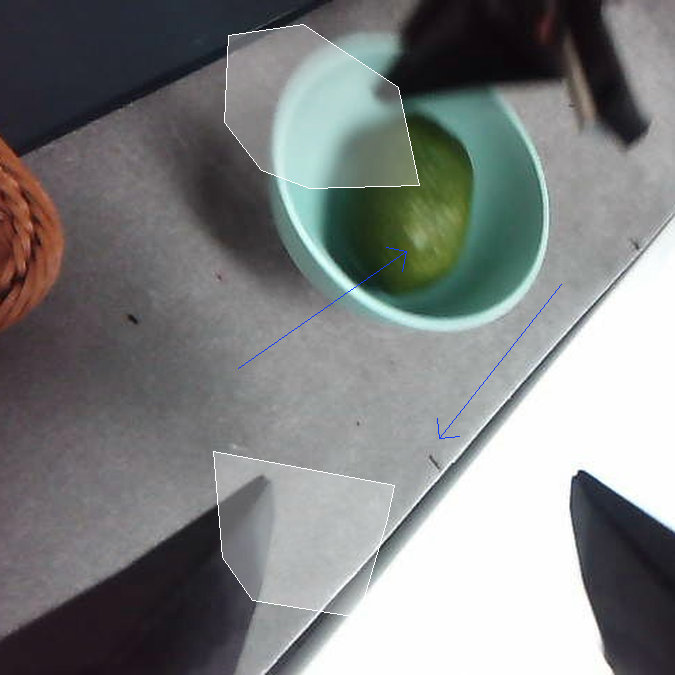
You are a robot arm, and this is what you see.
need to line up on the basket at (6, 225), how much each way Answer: For the TCP to aim directly at the basket at (6, 225), the required in-plane correction is 5.6 in left and 1.2 in up.
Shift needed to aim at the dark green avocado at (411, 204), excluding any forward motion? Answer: For the TCP to aim directly at the dark green avocado at (411, 204), the required in-plane correction is 0.3 in left and 1.1 in up.
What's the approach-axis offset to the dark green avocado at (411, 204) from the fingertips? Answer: Looking down the gripper's axis, the fingertips are behind the dark green avocado at (411, 204) by 6.7 in.
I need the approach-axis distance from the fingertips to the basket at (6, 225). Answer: Only counting the approach direction, the basket at (6, 225) is forward of the fingertip plane by 4.4 in.
